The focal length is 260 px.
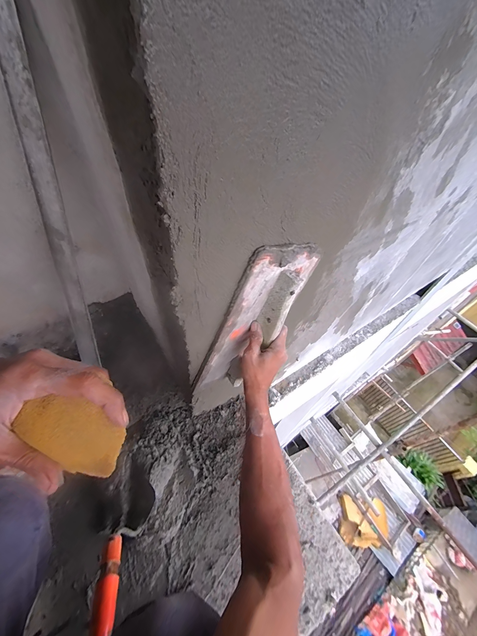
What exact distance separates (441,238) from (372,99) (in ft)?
2.308

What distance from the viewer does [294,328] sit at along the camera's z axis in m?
0.630

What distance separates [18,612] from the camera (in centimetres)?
31.1

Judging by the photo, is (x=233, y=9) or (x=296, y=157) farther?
(x=296, y=157)

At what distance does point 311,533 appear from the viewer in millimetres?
578

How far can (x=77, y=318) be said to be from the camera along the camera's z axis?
58.9 centimetres

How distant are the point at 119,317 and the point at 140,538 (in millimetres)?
554

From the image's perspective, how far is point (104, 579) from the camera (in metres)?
0.413

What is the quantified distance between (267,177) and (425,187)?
394 mm

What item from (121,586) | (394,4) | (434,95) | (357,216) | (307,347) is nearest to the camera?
(394,4)

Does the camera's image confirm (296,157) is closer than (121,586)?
Yes

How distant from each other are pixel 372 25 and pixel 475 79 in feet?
0.813

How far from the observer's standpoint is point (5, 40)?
36.3 centimetres

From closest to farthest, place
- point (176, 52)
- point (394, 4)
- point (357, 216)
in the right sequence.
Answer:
point (176, 52) → point (394, 4) → point (357, 216)

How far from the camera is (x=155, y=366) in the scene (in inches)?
27.91

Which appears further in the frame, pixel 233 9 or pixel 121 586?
pixel 121 586

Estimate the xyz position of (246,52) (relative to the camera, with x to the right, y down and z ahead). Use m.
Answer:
(0.006, -0.178, 0.177)

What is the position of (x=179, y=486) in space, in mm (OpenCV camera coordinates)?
(-136, 386, 604)

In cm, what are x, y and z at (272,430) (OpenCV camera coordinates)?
(5.2, 17.0, 39.8)

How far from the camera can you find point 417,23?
0.232 m

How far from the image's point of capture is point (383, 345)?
208.7 cm

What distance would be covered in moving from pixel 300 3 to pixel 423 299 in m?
1.715

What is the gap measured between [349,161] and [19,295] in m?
0.783
